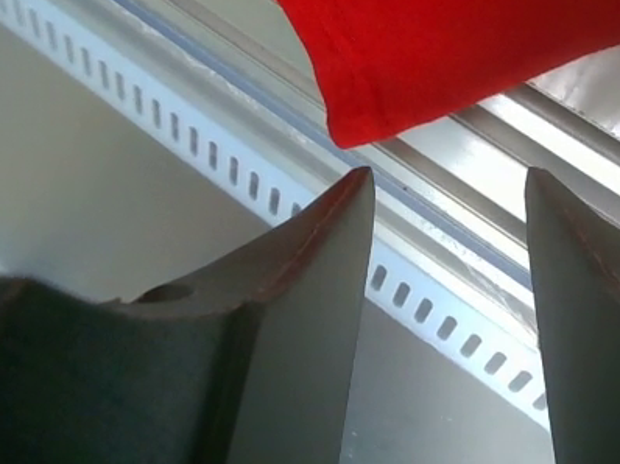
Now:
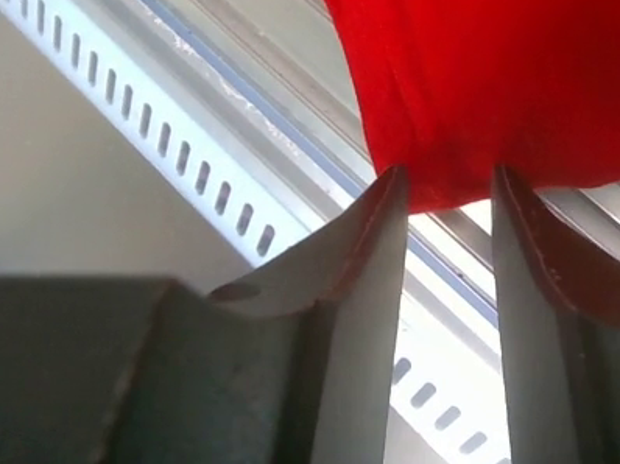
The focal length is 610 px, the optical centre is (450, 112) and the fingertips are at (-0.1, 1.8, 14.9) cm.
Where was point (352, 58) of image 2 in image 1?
[291, 29]
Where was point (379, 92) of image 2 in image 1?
[321, 57]
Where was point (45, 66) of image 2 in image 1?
[48, 64]
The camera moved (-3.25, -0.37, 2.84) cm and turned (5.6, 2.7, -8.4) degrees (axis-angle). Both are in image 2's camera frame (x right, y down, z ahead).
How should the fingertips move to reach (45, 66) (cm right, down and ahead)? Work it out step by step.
Same point in image 1: (48, 64)
Lens distortion: small
With the camera's turn undone = (48, 64) rotated by (-5.6, -2.7, 8.4) degrees = (16, 61)
Disparity in x = 16 - 45 = -29 px
Pixels from centre = 16 - 450 = -434 px
Depth = (focal length × move right - pixels from centre × move ahead) / disparity = (610 × (-3.25) - (-434) × 2.84) / (-29) = (-1982.5 - (-1232.56)) / (-29) = -749.94 / (-29) = 25.9 cm
Right of the camera ≈ -17.4 cm
Down from the camera ≈ -2.0 cm
From the fingertips = (right, down, depth) - fingertips = (-17.4, -2.0, 25.9) - (-0.1, 1.8, 14.9) = (-17.3, -3.8, 11.0) cm
Would the fingertips close on that exact spot? no
